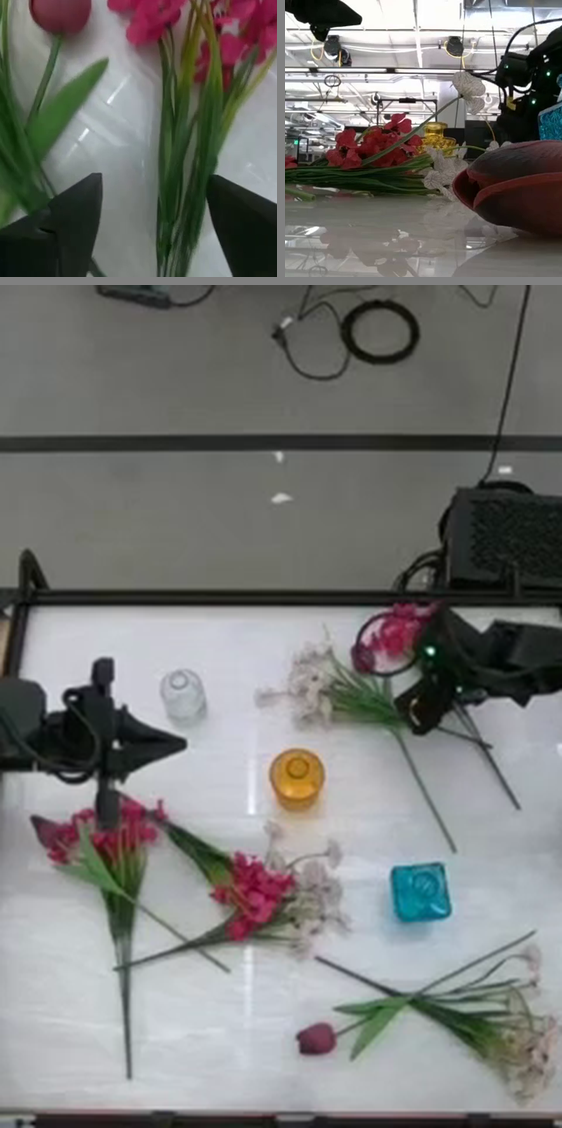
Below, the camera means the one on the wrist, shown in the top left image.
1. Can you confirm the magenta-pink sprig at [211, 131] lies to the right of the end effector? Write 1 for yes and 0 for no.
1
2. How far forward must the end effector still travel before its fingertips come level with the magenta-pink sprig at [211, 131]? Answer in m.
0.019 m
